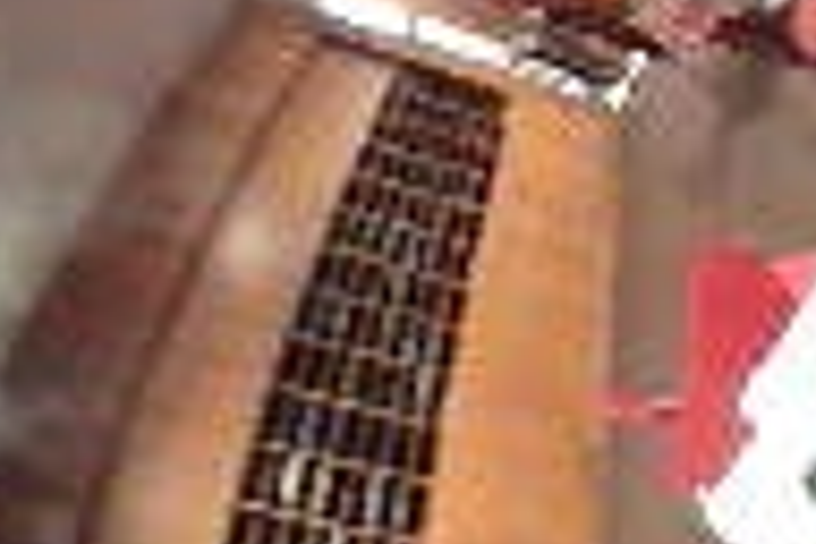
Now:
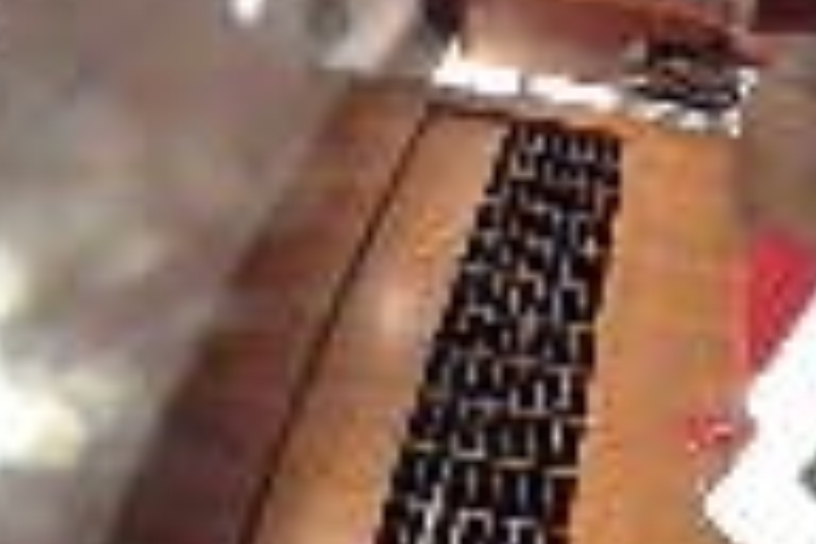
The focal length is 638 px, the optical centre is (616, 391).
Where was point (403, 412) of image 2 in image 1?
[270, 353]
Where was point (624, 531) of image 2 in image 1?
[491, 486]
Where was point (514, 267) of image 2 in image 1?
[390, 214]
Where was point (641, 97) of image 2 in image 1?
[531, 59]
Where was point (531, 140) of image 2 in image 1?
[417, 86]
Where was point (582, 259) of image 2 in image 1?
[459, 212]
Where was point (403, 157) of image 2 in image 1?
[286, 87]
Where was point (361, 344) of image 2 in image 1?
[228, 278]
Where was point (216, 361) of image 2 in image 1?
[78, 284]
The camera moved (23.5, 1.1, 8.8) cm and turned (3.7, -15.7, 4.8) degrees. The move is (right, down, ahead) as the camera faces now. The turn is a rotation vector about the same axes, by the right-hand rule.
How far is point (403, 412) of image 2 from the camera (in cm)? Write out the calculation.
In image 1: (270, 353)
Lens distortion: too large to triangulate
Depth ≈ 309.1 cm
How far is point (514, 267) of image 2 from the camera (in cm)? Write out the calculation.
In image 1: (390, 214)
Lens distortion: too large to triangulate
Depth ≈ 361.1 cm
